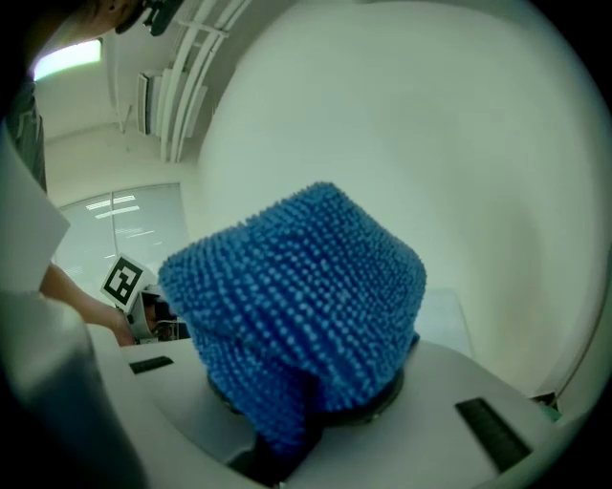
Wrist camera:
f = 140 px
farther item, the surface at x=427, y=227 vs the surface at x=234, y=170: the surface at x=234, y=170
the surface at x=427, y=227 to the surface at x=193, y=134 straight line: 300.2 centimeters
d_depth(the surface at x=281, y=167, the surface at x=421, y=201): 31.4 centimeters
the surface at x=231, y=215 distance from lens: 112.8 centimeters
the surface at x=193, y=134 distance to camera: 160.8 centimeters
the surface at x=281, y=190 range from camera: 66.9 centimeters
